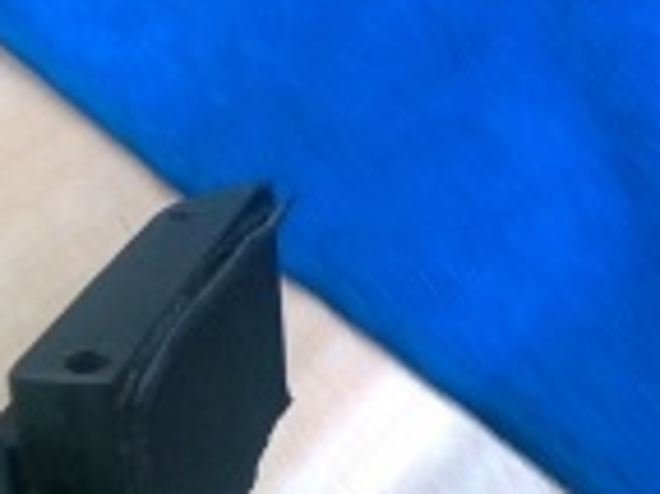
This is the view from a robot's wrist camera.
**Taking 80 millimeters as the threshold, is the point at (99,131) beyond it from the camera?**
yes

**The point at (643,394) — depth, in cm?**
14.5

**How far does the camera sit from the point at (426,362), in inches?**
6.1

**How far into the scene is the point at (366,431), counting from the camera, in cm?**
15.1

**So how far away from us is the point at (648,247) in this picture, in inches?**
6.2

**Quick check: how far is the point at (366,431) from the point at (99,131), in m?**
0.075

